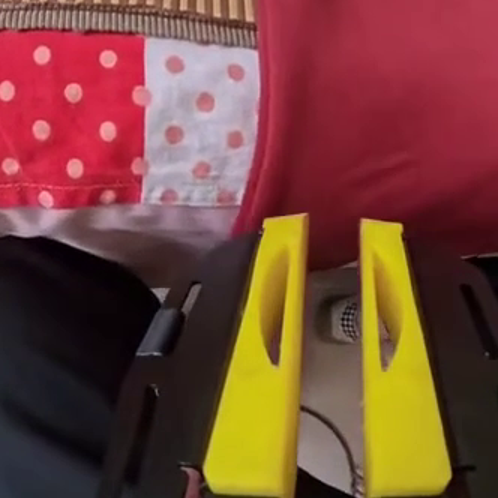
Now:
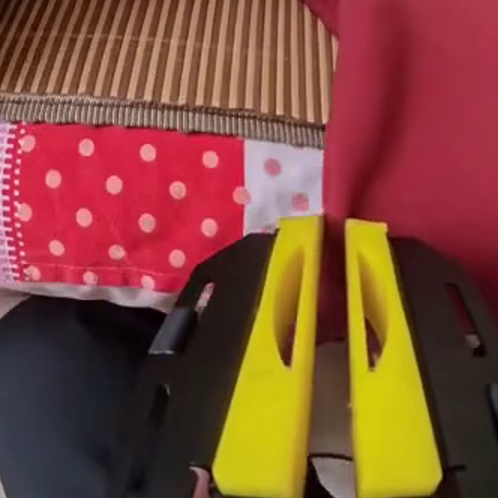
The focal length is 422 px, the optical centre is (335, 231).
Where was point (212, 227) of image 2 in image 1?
[111, 130]
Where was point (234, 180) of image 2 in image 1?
[134, 80]
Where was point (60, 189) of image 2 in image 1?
out of view
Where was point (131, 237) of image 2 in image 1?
[25, 148]
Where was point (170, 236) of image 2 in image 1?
[66, 143]
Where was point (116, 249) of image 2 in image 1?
[10, 163]
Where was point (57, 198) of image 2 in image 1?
out of view
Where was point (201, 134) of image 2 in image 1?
[98, 32]
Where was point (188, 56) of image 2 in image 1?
out of view
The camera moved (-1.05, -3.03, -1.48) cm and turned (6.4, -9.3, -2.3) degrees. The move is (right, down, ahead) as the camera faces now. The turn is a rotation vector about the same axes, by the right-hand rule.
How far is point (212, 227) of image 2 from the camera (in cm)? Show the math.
Match in image 1: (111, 130)
Lens distortion: too large to triangulate
Depth ~ 23.5 cm
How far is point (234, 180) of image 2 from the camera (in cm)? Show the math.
Match in image 1: (134, 80)
Lens distortion: too large to triangulate
Depth ~ 23.7 cm
